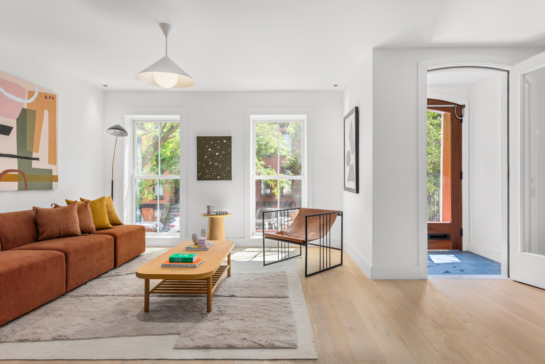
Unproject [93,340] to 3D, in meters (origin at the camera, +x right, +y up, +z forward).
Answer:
(-1.18, -1.04, 2.08)

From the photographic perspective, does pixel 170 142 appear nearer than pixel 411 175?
No

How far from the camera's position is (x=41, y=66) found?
383 cm

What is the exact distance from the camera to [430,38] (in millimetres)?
3242

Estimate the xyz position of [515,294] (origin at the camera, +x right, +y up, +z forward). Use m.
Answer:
(2.29, -1.06, 2.97)

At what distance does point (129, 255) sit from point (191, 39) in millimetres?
2761

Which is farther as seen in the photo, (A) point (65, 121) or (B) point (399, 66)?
(A) point (65, 121)

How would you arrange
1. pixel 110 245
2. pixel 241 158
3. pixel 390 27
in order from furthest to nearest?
pixel 241 158 → pixel 110 245 → pixel 390 27

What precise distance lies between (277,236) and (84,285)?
2173 millimetres

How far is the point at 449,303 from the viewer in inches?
108

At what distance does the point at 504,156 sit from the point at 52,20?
4.80 meters

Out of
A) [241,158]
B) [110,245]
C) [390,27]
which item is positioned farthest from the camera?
[241,158]

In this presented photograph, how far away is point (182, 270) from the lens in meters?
2.43

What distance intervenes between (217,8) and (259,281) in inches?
103

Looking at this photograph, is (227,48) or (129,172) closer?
(227,48)

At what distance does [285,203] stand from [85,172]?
10.2 feet

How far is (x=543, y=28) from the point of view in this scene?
3.06 meters

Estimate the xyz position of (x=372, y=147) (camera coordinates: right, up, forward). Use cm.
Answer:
(111, 38, 348)

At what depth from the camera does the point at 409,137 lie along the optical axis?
3.46m

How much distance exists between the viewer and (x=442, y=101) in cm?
501

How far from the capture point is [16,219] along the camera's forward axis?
315 cm

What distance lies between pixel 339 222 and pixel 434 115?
2.30 metres

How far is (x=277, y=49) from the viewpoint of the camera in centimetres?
351
